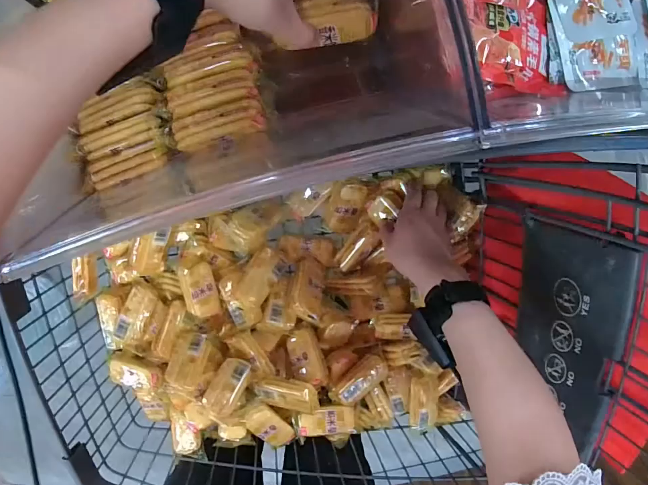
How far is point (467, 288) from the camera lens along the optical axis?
353 millimetres

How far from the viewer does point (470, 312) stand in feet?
1.119

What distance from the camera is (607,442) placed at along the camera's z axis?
12.45 inches

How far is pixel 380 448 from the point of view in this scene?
0.961 m

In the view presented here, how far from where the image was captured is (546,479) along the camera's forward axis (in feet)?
0.649

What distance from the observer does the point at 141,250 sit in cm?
45.7

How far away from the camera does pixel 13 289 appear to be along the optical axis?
0.324m
